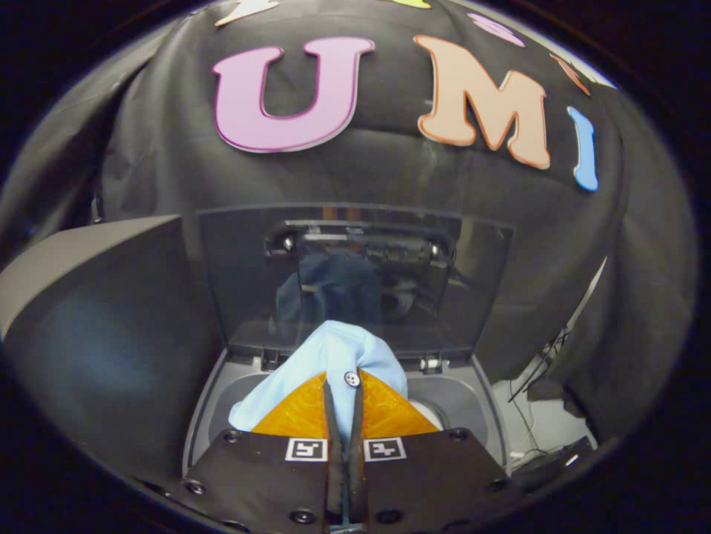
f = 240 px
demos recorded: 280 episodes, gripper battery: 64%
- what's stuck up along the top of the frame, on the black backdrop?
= Those are big colorful cutout letters.
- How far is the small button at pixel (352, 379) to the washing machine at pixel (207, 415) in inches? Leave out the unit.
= 9.3
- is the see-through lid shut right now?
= No, it's standing open.
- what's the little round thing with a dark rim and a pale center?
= It's a button on the fabric.
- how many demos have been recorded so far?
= 280 episodes have been recorded.
